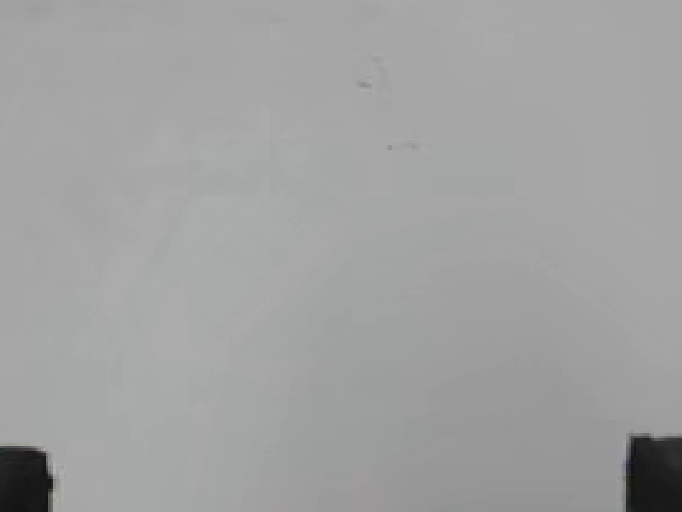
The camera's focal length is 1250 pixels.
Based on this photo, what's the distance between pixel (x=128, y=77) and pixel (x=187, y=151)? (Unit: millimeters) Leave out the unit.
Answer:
43
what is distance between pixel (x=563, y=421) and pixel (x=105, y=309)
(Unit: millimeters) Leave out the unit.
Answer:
150
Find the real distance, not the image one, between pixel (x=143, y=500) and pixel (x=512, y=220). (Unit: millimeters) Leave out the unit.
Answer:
160
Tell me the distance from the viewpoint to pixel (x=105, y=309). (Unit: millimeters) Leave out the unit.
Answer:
402
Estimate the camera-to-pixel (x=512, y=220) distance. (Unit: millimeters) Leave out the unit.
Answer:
433
